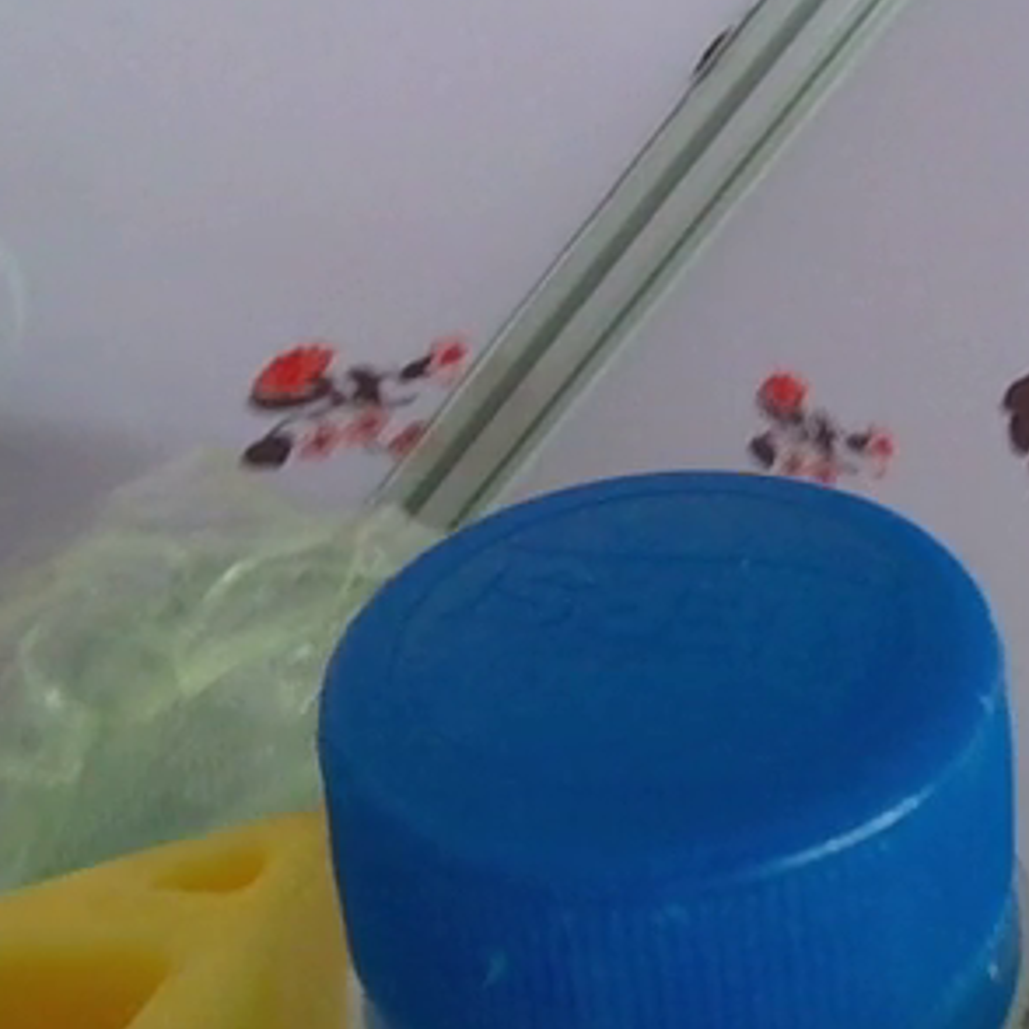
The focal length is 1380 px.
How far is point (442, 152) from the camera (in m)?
0.478
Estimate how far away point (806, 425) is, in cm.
54.9
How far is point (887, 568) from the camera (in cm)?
8.6
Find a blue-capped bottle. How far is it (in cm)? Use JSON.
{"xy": [691, 925], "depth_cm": 6.6}
